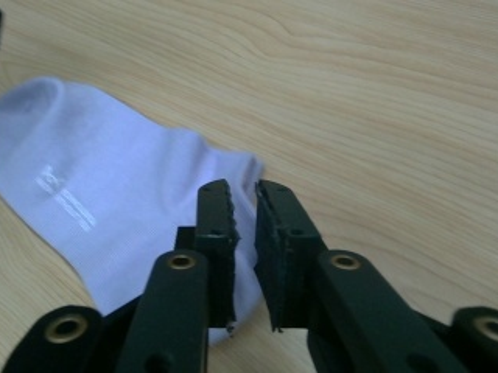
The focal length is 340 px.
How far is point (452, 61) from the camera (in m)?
0.188
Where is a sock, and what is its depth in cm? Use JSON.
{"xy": [94, 195], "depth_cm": 16.7}
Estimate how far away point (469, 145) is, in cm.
15.8
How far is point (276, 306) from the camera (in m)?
0.078
